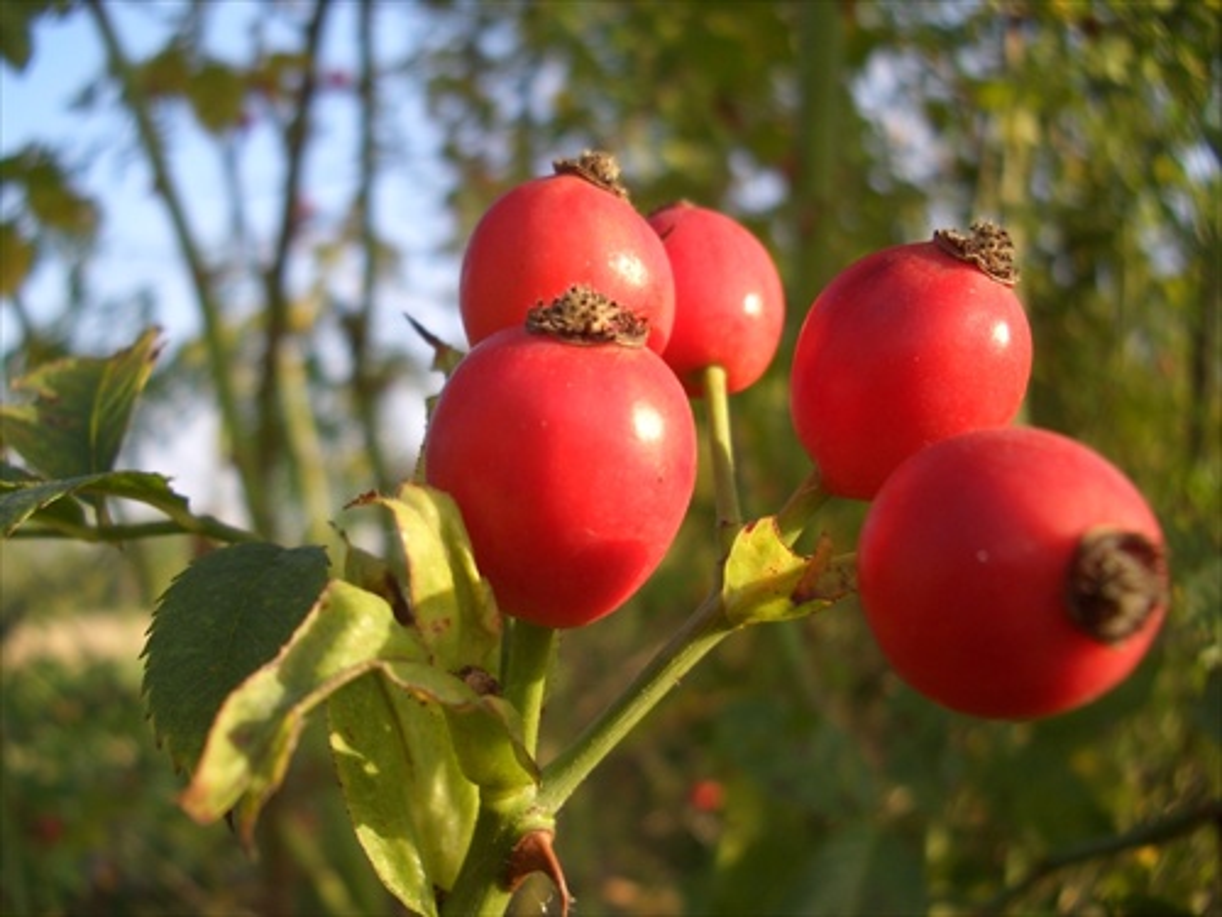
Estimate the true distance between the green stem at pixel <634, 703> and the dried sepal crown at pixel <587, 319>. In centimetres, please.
1.8 centimetres
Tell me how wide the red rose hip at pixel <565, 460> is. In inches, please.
0.5 inches
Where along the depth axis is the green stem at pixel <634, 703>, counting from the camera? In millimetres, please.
93 millimetres
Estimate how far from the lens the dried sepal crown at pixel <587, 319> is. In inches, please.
3.6 inches
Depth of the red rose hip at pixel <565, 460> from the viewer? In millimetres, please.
90 millimetres
